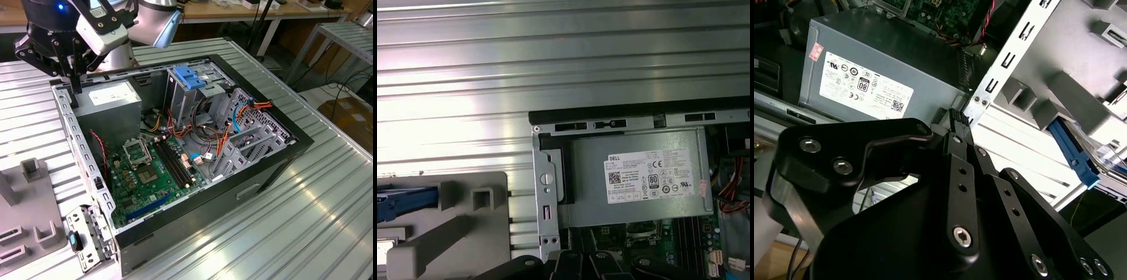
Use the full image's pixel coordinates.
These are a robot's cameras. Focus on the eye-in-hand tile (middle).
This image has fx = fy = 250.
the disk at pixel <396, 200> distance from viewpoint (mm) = 247
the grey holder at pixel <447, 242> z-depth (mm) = 299
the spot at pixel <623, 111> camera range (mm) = 210
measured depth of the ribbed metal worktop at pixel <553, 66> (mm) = 386
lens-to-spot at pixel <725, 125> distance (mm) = 218
